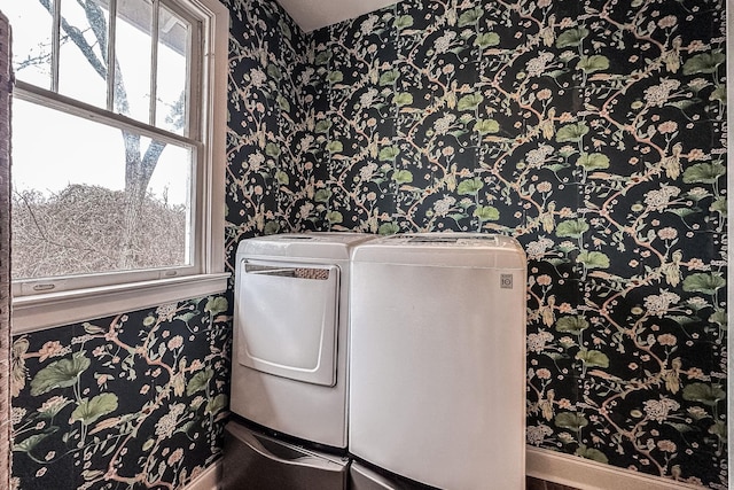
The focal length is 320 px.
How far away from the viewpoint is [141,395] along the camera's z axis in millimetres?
1239

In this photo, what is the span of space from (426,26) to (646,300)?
1809 mm

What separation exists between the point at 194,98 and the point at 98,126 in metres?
0.49

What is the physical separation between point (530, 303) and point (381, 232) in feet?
2.94

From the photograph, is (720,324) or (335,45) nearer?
(720,324)

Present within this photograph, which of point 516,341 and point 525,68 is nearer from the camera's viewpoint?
point 516,341

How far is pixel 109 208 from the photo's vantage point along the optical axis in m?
1.20

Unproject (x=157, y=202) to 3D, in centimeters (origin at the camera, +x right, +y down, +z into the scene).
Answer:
(-89, -18, 137)

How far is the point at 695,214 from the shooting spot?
4.58 feet

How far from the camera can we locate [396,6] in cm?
194

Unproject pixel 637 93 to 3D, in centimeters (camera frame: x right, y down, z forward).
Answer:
(123, -69, 147)

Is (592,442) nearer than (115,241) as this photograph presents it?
No

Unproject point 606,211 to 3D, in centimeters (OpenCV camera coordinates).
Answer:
(113, -16, 152)

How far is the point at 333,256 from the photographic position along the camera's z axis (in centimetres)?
135

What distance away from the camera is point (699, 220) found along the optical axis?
139cm

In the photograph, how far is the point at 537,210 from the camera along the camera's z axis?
64.5 inches

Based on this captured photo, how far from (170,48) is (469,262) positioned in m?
1.56

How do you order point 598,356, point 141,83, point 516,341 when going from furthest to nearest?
point 598,356 → point 141,83 → point 516,341

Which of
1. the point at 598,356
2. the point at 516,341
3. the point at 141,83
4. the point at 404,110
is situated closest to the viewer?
the point at 516,341

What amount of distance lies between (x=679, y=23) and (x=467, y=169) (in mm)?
1050

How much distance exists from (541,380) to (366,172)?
1486mm

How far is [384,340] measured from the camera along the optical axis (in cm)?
124

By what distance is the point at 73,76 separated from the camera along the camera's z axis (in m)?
1.08
